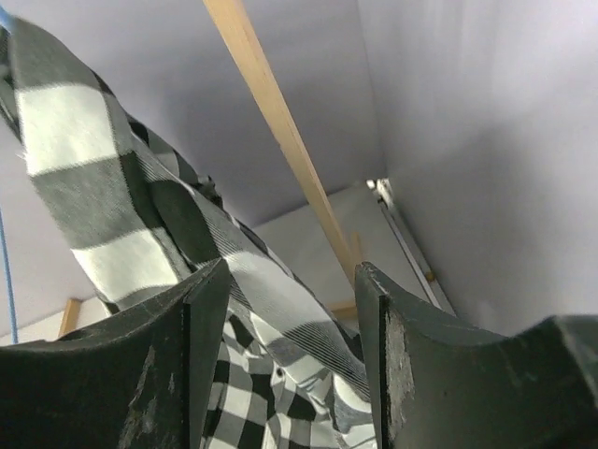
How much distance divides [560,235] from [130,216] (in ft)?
0.828

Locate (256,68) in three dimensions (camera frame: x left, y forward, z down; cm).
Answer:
(2.6, 18.9, -7.9)

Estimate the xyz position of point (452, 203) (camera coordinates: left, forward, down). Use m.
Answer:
(-0.160, 0.399, -0.020)

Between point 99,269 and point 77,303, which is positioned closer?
point 99,269

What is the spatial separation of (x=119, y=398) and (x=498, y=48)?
254mm

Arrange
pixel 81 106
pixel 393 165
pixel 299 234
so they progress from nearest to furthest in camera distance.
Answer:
pixel 81 106, pixel 393 165, pixel 299 234

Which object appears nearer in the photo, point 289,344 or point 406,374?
point 406,374

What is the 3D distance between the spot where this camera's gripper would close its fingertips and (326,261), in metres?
0.506

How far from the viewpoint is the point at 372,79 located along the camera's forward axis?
517 mm

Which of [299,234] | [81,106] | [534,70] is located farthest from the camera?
[299,234]

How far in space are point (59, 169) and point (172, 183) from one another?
0.043 m

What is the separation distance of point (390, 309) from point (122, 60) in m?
0.441

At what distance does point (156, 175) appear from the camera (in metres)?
0.158

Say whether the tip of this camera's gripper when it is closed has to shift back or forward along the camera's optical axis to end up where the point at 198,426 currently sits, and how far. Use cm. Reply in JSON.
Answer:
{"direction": "back", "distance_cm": 4.6}

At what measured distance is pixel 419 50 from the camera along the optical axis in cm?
32.4

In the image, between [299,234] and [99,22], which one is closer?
[99,22]

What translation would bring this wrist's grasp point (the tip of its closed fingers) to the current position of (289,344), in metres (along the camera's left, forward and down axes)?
(0.004, 0.011, 0.037)

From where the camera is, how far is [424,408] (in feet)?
0.209

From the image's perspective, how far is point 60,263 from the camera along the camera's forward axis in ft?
2.144

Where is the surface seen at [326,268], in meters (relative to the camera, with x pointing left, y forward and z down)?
(-0.036, 0.643, 0.082)

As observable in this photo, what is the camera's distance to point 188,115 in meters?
0.491

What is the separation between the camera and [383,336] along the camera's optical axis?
0.092 m

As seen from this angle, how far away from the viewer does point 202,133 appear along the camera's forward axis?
52.1 centimetres

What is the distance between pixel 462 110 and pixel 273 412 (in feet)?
1.536

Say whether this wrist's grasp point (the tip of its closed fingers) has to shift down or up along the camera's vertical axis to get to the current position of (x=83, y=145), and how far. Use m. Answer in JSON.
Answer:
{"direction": "up", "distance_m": 0.048}

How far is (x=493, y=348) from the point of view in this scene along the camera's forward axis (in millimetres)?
42

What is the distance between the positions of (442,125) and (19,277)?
736mm
